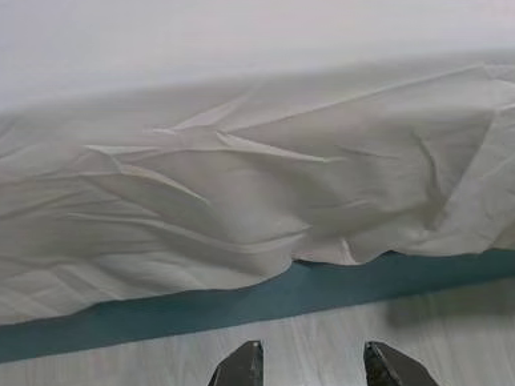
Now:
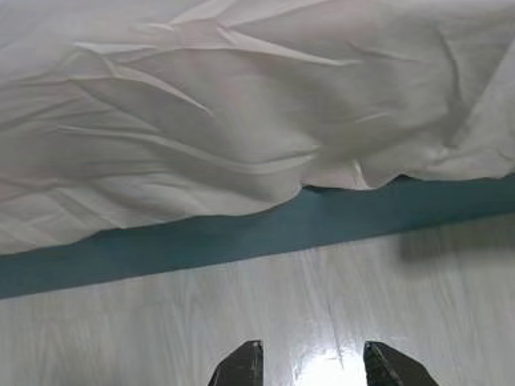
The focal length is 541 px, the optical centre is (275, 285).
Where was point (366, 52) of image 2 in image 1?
[351, 151]
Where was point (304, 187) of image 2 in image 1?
[294, 261]
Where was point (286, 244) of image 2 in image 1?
[277, 311]
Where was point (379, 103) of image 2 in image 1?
[364, 192]
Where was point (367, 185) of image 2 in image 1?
[355, 261]
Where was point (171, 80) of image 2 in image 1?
[172, 175]
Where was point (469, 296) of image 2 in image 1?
[455, 361]
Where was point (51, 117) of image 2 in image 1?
[59, 206]
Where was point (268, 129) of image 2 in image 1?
[260, 215]
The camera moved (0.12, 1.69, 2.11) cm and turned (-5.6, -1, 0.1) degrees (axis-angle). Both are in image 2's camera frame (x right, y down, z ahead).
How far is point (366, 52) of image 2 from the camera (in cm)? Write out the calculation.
Same point in image 1: (351, 151)
Lens distortion: small
With the camera's turn undone = (351, 151) rotated by (5.6, 1, -0.1) degrees = (363, 93)
Disparity in y = 93 − 52 = 41 px
Pixels from centre = 93 − 285 = -192 px
Depth = (focal length × move down − pixels from centre × move ahead) ÷ disparity = (541 × 1.69 − (-192) × 2.11) ÷ 41 = (914.29 − (-405.12)) ÷ 41 = 1319.41 ÷ 41 = 32.2 cm
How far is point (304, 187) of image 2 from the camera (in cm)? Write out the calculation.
Same point in image 1: (294, 261)
Lens distortion: small
With the camera's turn undone = (294, 261) rotated by (5.6, 1, -0.1) degrees = (304, 208)
Disparity in y = 208 − 187 = 21 px
Pixels from centre = 208 − 285 = -77 px
Depth = (focal length × move down − pixels from centre × move ahead) ÷ disparity = (541 × 1.69 − (-77) × 2.11) ÷ 21 = (914.29 − (-162.47)) ÷ 21 = 1076.76 ÷ 21 = 51.3 cm
